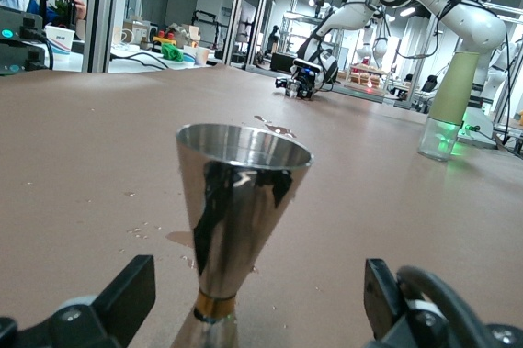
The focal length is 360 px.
I need the distance between the fingertips and the jigger @ <244, 174>. Use inches. Just the number. -> 3.2
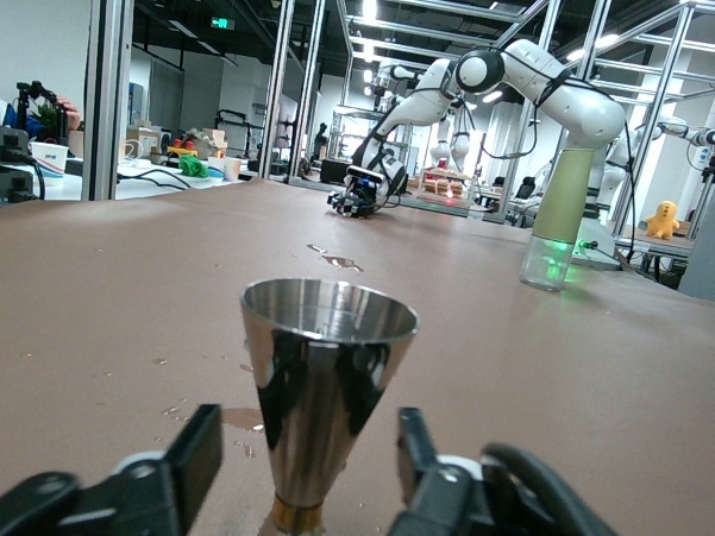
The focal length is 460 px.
I need the distance between the fingertips and the jigger @ <327, 340>. Use inches. Just the number. -> 3.1
